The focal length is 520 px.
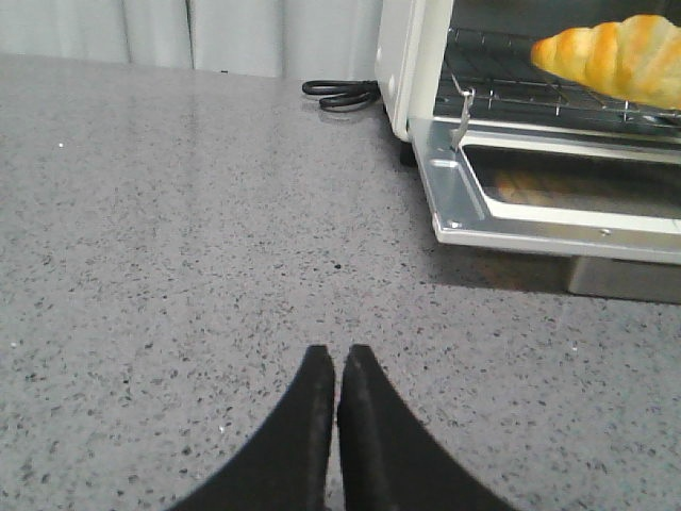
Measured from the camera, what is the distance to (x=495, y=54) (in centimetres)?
56.0

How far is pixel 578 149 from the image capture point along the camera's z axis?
372 mm

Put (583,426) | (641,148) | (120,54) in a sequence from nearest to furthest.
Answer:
(583,426) → (641,148) → (120,54)

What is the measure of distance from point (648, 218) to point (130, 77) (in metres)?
0.519

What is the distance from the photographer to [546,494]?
174 millimetres

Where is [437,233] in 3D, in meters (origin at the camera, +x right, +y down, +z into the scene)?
(0.047, 0.000, 0.256)

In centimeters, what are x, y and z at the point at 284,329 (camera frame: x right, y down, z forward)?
(-2.5, 4.2, 23.4)

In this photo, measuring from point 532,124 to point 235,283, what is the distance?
26.5cm

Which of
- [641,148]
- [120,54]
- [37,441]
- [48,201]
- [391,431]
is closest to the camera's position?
[391,431]

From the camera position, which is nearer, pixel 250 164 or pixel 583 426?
pixel 583 426

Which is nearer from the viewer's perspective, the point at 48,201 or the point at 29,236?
the point at 29,236

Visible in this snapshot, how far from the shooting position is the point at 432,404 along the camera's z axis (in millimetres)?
203

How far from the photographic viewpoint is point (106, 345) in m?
0.216

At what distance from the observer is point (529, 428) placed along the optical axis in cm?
19.8

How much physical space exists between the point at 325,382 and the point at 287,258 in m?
0.195

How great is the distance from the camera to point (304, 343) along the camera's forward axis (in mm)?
227

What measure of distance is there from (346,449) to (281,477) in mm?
32

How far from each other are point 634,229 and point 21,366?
0.284 m

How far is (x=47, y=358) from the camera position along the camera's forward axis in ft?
0.681

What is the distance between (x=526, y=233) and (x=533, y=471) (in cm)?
11.3

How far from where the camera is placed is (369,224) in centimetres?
32.8

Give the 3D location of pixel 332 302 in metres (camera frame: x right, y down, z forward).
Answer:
(-0.004, 0.033, 0.253)

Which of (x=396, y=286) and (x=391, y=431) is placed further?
(x=396, y=286)
